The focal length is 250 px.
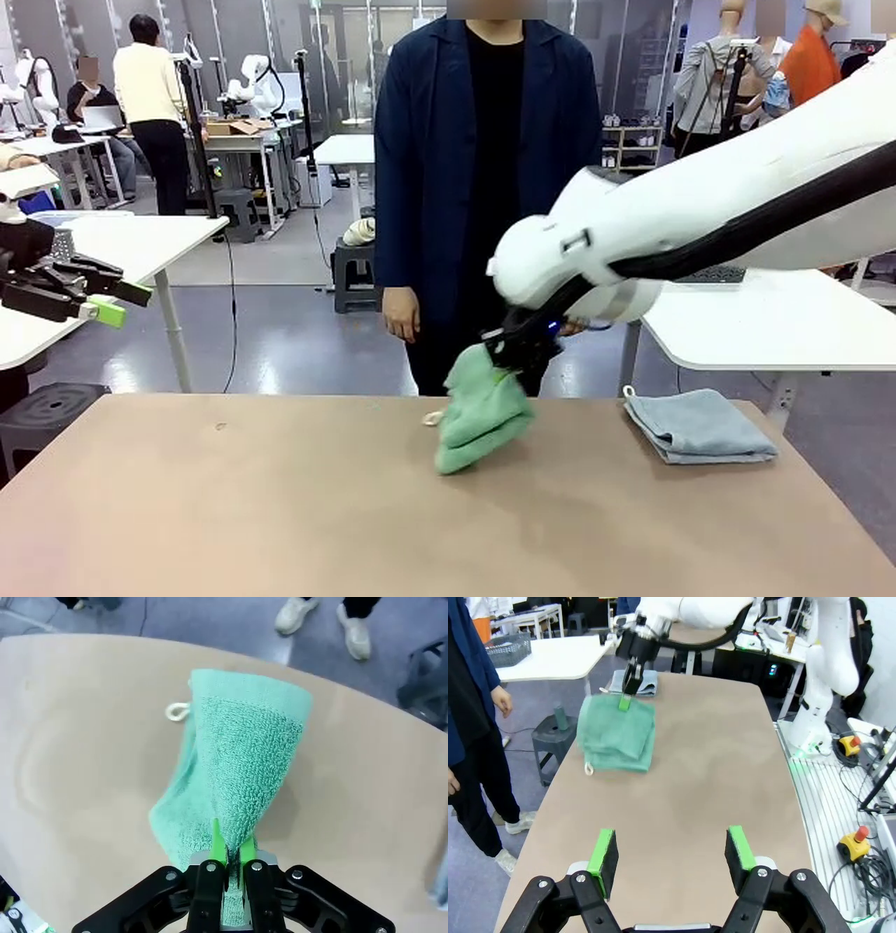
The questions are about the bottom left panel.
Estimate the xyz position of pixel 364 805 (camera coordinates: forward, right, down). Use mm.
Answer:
(241, 148, 37)

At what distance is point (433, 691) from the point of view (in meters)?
0.705

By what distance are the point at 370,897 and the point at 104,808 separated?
36.1cm

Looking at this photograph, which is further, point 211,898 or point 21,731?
point 21,731

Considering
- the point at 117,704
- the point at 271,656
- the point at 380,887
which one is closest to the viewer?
the point at 380,887

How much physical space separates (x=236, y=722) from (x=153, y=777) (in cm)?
18.9

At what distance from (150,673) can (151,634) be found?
1.205m

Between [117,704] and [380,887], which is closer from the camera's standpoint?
[380,887]

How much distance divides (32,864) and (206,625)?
1.264 metres

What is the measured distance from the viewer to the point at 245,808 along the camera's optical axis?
132 mm

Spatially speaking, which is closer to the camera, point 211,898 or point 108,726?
point 211,898

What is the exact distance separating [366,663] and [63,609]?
2181 mm

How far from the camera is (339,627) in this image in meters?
1.016

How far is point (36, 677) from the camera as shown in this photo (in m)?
0.348

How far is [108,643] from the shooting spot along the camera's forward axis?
30.2cm

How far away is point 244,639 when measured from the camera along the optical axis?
3.714 ft

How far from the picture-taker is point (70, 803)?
0.336m

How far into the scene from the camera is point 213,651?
0.882 ft

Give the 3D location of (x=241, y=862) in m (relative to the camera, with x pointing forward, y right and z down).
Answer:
(0.114, 0.008, 0.043)

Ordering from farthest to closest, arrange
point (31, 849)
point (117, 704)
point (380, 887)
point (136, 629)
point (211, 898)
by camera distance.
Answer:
point (136, 629) > point (31, 849) > point (117, 704) > point (380, 887) > point (211, 898)

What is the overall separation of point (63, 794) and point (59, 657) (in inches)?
8.99

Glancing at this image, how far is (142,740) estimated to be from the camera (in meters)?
0.296

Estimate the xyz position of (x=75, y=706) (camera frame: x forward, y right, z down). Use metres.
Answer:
(0.322, -0.222, -0.094)
